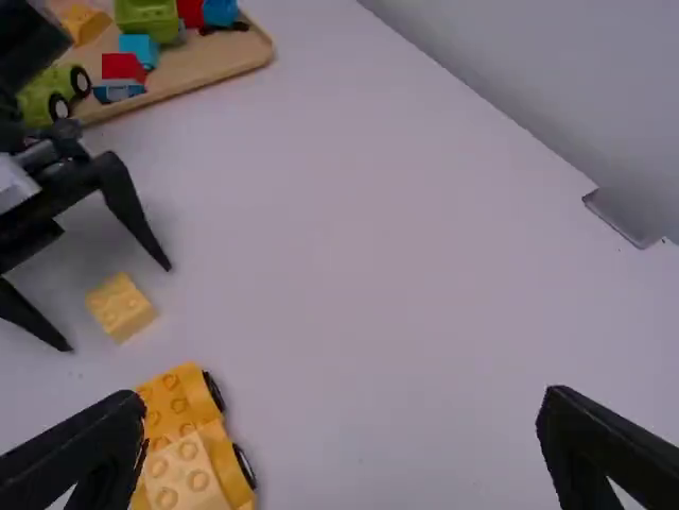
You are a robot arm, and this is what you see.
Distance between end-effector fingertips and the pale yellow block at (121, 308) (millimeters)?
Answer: about 237 mm
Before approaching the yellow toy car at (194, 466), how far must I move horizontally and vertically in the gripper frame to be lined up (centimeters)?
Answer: left: 7.5 cm and down: 11.4 cm
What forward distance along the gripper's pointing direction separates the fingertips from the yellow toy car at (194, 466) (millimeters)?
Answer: about 73 mm
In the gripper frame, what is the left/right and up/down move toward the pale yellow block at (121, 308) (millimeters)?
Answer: left: 150 mm and down: 79 mm
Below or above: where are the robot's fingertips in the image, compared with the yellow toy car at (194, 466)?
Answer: above
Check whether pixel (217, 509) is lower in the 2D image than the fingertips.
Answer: yes
